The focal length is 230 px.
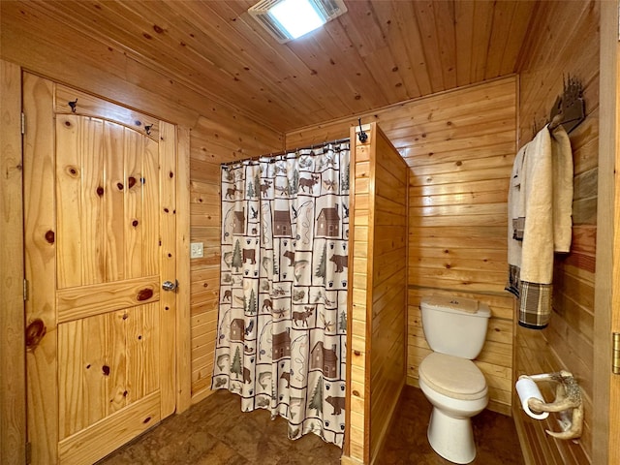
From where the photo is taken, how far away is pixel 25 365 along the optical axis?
1.13 m

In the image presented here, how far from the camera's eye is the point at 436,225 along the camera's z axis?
1936 millimetres

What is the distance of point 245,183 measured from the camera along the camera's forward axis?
183 cm

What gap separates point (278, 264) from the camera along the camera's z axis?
165 centimetres

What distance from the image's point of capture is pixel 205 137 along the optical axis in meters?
1.87

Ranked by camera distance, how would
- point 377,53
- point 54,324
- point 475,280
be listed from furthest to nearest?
1. point 475,280
2. point 377,53
3. point 54,324

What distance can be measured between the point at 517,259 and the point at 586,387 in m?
0.58

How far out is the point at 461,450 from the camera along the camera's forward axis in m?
1.38

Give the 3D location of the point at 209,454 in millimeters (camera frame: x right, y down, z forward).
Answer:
(-606, 1343, 1412)

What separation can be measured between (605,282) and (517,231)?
1.99ft

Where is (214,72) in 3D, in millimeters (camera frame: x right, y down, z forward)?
(-676, -1136, 1656)

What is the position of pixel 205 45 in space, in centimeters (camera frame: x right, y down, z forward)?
(-63, -114, 142)

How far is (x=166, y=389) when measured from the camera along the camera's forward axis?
1655 millimetres

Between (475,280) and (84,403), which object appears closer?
(84,403)

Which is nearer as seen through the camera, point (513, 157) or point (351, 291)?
point (351, 291)

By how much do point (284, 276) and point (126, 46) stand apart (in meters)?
1.73

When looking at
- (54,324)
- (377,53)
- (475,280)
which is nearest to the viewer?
(54,324)

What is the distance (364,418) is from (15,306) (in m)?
1.80

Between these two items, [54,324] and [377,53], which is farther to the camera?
[377,53]

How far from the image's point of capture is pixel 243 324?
6.10ft

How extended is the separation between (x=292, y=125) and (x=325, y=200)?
4.73ft

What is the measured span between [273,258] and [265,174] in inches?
24.2

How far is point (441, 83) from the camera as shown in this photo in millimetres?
1803
